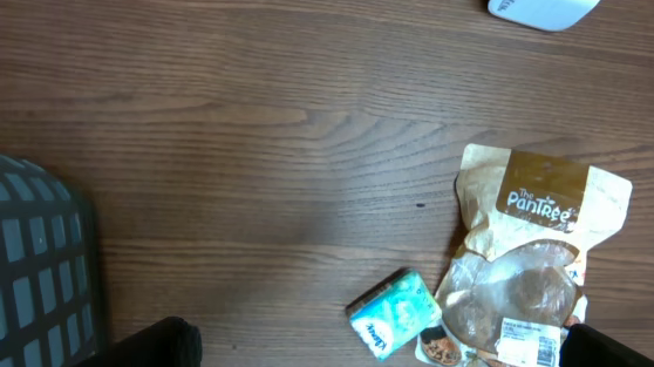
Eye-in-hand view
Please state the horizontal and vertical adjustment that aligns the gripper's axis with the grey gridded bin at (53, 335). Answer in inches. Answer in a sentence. It's 7.8 inches left and 4.0 inches down in the gripper's frame.
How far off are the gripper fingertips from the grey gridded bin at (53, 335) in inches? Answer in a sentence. That's about 9.6 inches.
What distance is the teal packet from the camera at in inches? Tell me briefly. 13.5 inches, roughly.
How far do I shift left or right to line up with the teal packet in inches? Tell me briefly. 0.7 inches right.
